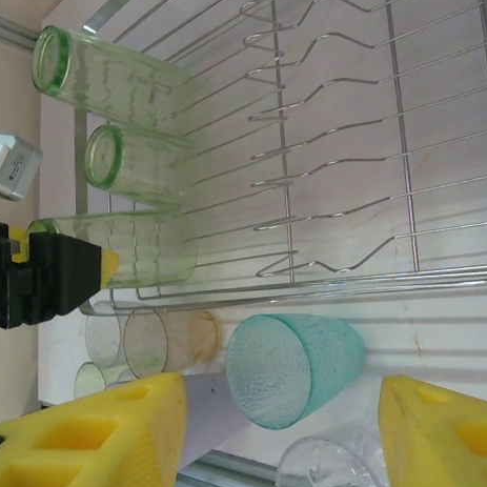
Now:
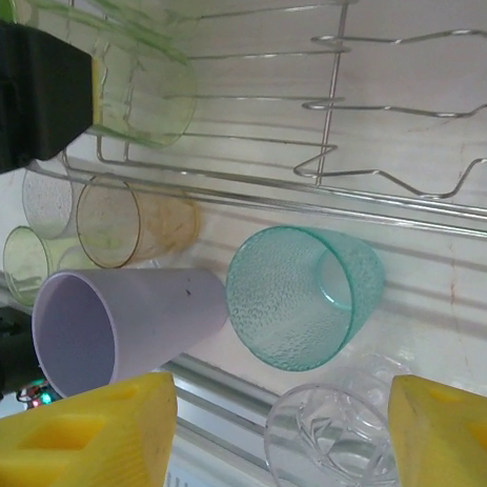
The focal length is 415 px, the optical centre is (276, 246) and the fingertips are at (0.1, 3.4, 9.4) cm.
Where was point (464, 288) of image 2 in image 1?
[426, 341]
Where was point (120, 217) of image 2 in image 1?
[157, 340]
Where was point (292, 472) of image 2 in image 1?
out of view
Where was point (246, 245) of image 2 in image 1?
[235, 336]
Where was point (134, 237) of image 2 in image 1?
[164, 351]
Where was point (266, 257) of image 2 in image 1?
[257, 344]
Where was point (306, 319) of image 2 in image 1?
[308, 394]
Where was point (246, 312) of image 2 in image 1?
[247, 391]
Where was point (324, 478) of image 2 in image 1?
out of view
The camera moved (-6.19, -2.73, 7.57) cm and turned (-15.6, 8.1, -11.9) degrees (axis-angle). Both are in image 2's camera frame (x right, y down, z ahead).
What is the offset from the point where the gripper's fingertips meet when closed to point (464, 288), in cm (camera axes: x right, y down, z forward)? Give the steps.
Same point in image 1: (426, 341)
Lens distortion: small
Without the rotation = (426, 341) rotated by (15.6, -8.1, 11.9) degrees = (349, 247)
Parallax in x = 349 - 464 = -115 px
Pixels from centre = 349 - 276 = 73 px
Depth = (focal length * move right - pixels from centre * move ahead) / parallax = (415 * (-6.19) - 73 * 7.57) / (-115) = (-2568.85 - 552.61) / (-115) = -3121.46 / (-115) = 27.1 cm
Right of the camera = (x - centre x) * depth / focal length = (464 - 276) * 27.1 / 415 = 12.3 cm
Down from the camera = (y - centre y) * depth / focal length = (288 - 246) * 27.1 / 415 = 2.7 cm
From the fingertips = (right, down, depth) - fingertips = (12.3, 2.7, 27.1) - (0.1, 3.4, 9.4) = (12.2, -0.7, 17.7) cm
Would the fingertips close on that exact spot? no
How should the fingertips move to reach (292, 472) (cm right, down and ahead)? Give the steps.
Same point in image 1: out of view, so can't triangulate
Estimated depth ~ 26.6 cm
Right of the camera ~ 1.0 cm
Down from the camera ~ 14.7 cm
From the fingertips = (right, down, depth) - fingertips = (1.0, 14.7, 26.6) - (0.1, 3.4, 9.4) = (0.9, 11.3, 17.2) cm
Would the fingertips close on that exact spot? no
